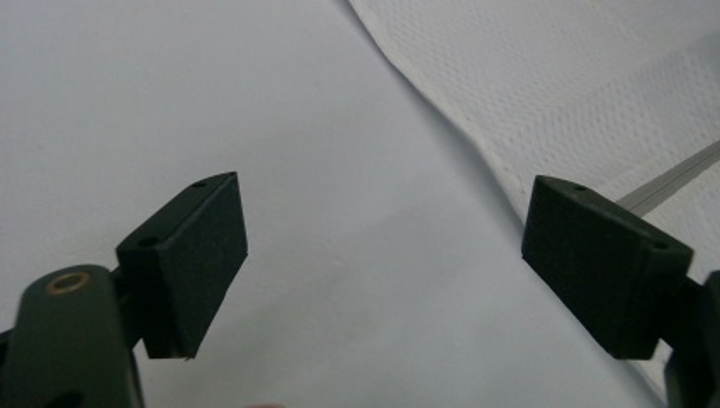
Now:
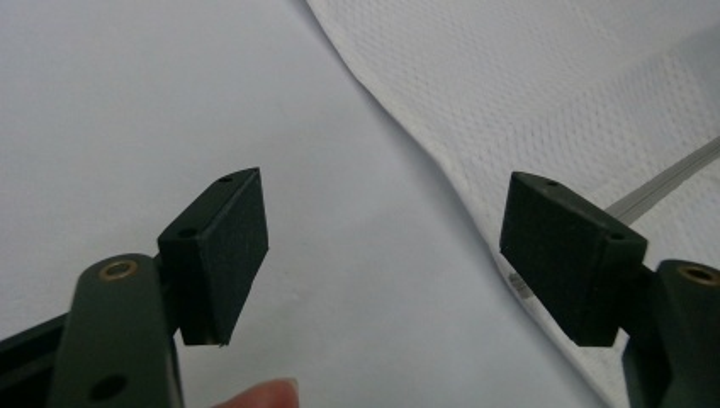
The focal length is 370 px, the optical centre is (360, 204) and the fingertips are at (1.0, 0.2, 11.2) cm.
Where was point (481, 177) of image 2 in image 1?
[513, 157]
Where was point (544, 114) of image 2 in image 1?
[570, 103]
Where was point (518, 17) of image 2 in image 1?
[542, 12]
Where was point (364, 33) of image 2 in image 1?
[396, 20]
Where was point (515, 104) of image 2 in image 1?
[541, 92]
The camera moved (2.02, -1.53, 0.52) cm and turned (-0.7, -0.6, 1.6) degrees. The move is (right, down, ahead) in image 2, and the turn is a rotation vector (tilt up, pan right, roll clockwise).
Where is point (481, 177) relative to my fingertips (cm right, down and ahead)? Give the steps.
Match in image 1: (513, 157)
Lens distortion: small
Corrected for the turn = (513, 157) rotated by (0.7, 0.6, -1.6) degrees = (516, 148)
Parallax in x = 516 - 481 = 35 px
Pixels from centre = 516 - 360 = 156 px
Depth = (focal length * move right - pixels from centre * move ahead) / parallax = (370 * 2.02 - 156 * 0.52) / 35 = (747.4 - 81.12) / 35 = 666.28 / 35 = 19.0 cm
Right of the camera = (x - centre x) * depth / focal length = (481 - 360) * 19.0 / 370 = 6.2 cm
Down from the camera = (y - centre y) * depth / focal length = (177 - 204) * 19.0 / 370 = -1.4 cm
Offset = (right, down, depth) - fingertips = (6.2, -1.4, 19.0) - (1.0, 0.2, 11.2) = (5.2, -1.6, 7.8) cm
Is that point where the fingertips would close? no
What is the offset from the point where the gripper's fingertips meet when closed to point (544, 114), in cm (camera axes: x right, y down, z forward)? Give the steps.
Match in image 1: (570, 103)
Lens distortion: small
Corrected for the turn = (570, 103) rotated by (0.7, 0.6, -1.6) degrees = (573, 92)
Parallax in x = 573 - 544 = 29 px
Pixels from centre = 573 - 360 = 213 px
Depth = (focal length * move right - pixels from centre * move ahead) / parallax = (370 * 2.02 - 213 * 0.52) / 29 = (747.4 - 110.76) / 29 = 636.64 / 29 = 22.0 cm
Right of the camera = (x - centre x) * depth / focal length = (544 - 360) * 22.0 / 370 = 10.9 cm
Down from the camera = (y - centre y) * depth / focal length = (114 - 204) * 22.0 / 370 = -5.4 cm
Offset = (right, down, depth) - fingertips = (10.9, -5.4, 22.0) - (1.0, 0.2, 11.2) = (9.9, -5.6, 10.8) cm
Is that point where the fingertips would close? no
